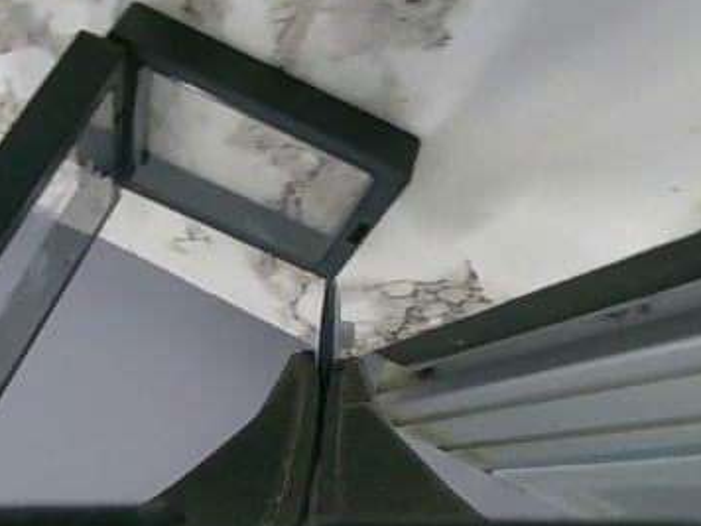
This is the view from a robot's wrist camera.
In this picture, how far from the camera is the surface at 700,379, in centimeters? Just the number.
22.7

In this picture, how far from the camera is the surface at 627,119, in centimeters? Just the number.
14.2

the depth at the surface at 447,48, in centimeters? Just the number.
14.3

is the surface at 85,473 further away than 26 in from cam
No.

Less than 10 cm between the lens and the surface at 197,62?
No.

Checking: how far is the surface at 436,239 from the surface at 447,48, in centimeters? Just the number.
7.1

